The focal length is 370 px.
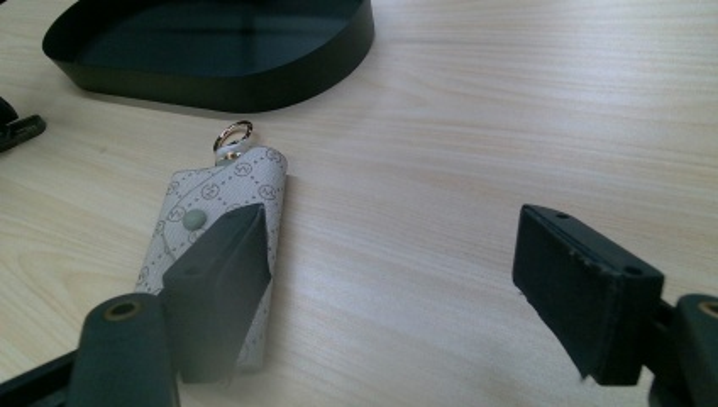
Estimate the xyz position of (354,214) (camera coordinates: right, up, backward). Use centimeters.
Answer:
(-0.1, -0.5, -18.3)

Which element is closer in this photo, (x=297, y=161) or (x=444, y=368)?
(x=444, y=368)

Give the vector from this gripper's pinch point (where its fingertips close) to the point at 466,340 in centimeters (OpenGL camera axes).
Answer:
(3.3, -4.4, -2.8)

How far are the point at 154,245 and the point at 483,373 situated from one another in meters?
0.150

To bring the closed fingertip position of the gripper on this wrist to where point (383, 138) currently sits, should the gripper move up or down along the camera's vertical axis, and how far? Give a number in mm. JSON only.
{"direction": "up", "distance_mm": 46}

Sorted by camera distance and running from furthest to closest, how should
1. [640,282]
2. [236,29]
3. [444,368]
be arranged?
[236,29], [444,368], [640,282]

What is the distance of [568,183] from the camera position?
170 mm

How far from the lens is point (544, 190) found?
0.559 feet

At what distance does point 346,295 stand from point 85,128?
0.250m

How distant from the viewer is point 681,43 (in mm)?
206

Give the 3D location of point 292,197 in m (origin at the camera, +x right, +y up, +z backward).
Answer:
(-0.035, 0.004, -0.197)

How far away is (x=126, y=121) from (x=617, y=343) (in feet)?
1.015

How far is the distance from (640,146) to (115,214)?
28.3cm

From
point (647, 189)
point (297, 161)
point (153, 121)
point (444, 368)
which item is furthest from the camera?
point (153, 121)

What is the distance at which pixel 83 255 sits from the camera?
7.92 inches

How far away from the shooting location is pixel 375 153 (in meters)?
0.203

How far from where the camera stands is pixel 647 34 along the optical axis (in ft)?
0.706

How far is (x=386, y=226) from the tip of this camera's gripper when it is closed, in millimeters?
64

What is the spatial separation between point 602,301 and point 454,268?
9.1 cm

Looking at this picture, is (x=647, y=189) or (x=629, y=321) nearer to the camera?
(x=629, y=321)

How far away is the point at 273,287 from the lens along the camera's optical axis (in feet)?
0.552

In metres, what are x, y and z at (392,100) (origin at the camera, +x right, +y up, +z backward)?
(0.021, 0.063, -0.225)

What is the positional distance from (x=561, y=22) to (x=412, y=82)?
0.106 meters

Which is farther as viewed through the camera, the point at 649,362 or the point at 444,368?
the point at 444,368

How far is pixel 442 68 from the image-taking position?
0.766ft

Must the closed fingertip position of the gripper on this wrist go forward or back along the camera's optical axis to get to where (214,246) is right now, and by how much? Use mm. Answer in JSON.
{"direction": "back", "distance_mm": 34}

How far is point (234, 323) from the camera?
0.077 meters
